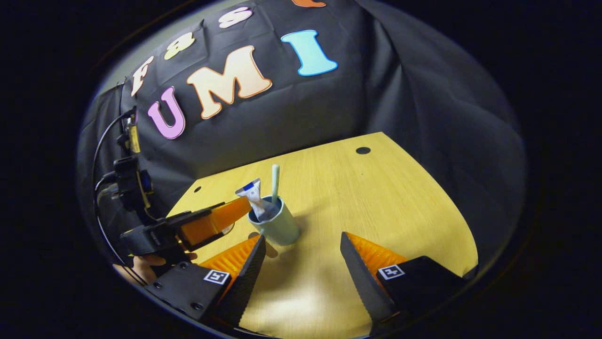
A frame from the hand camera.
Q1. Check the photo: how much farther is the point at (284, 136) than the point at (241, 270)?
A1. 0.59 meters.

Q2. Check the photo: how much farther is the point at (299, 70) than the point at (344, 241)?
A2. 0.36 meters.

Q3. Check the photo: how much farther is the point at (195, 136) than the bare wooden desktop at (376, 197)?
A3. 0.30 meters.

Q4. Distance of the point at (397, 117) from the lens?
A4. 0.59 meters.

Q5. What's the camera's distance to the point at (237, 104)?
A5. 0.57 meters.

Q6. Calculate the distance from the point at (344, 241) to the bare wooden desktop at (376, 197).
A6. 0.23 meters.

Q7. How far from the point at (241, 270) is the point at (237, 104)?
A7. 0.70 meters.

